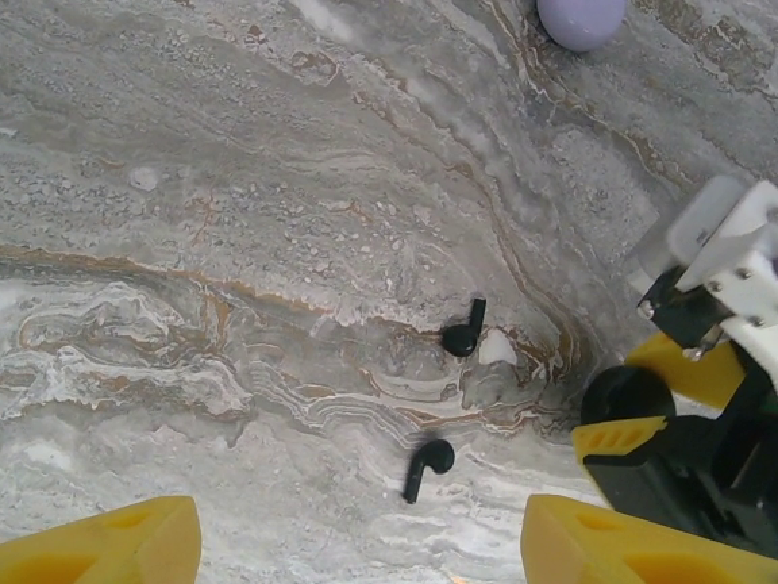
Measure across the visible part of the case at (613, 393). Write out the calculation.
True size ≈ 3.8 cm
Opposite edges: (584, 396), (667, 388)
Size in pixels = sqrt((667 - 584)^2 + (396 - 388)^2) = 83 px
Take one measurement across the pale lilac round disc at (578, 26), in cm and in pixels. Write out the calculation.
True size ≈ 3.9 cm
Opposite edges: (543, 26), (619, 26)
Size in pixels = 619 - 543 = 76 px
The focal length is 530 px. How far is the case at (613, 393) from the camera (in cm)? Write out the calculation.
Depth = focal length * true size / size in pixels = 530 * 3.8 / 83 = 24.3 cm
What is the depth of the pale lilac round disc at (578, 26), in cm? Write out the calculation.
Depth = focal length * true size / size in pixels = 530 * 3.9 / 76 = 27.2 cm
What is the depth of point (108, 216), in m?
0.21
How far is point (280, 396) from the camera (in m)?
0.23
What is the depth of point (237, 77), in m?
0.23
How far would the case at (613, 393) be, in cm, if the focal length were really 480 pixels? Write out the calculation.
Depth = focal length * true size / size in pixels = 480 * 3.8 / 83 = 22.0 cm
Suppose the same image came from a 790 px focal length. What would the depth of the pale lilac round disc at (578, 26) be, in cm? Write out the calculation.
Depth = focal length * true size / size in pixels = 790 * 3.9 / 76 = 40.5 cm
